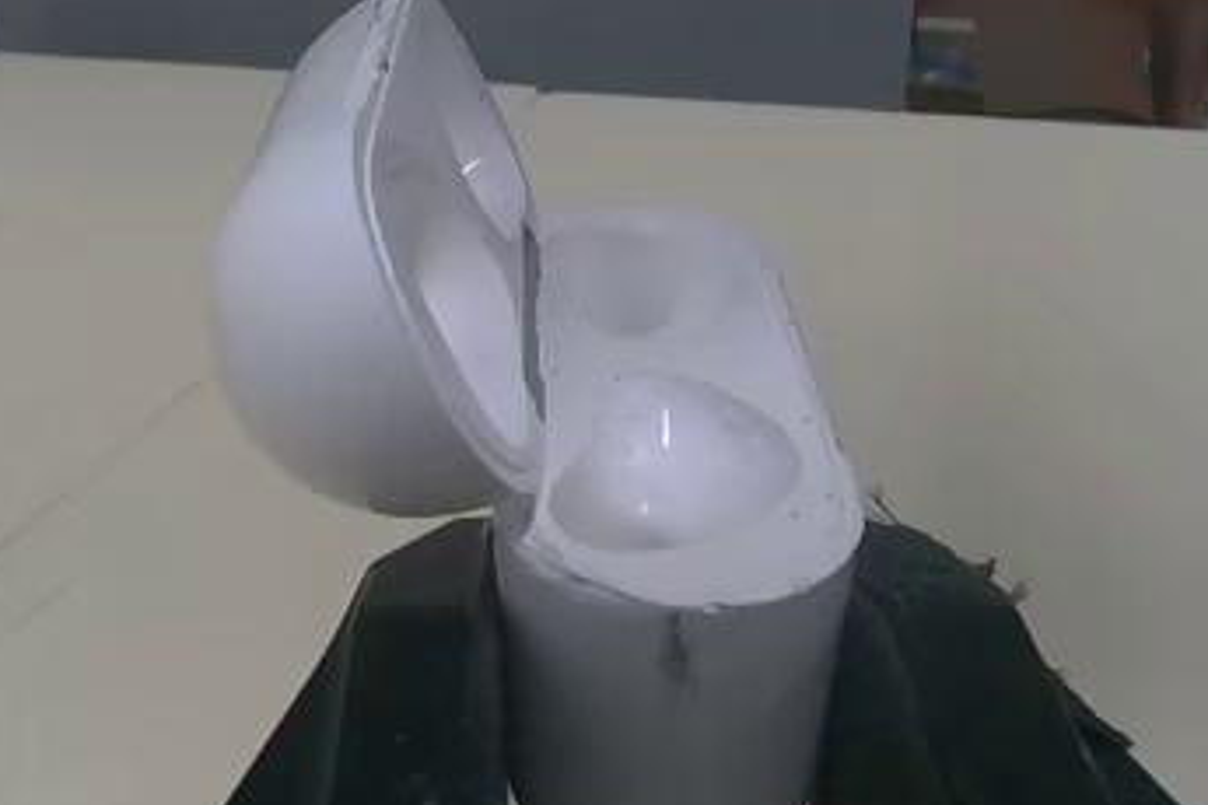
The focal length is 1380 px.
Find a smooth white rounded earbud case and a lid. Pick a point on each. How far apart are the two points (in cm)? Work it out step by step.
Smooth white rounded earbud case: pixel (593, 383), depth ≈ 8.5 cm
Lid: pixel (376, 243), depth ≈ 7.3 cm
Difference in the image plane ≈ 1.4 cm
Depth difference = 8.5 - 7.3 = 1.2 cm
Total distance = √(difference in the image plane² + depth difference²) = √(1.4² + 1.2²) = 1.8 cm
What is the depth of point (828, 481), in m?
0.080
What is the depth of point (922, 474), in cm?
32.7
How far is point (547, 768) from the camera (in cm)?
8.1
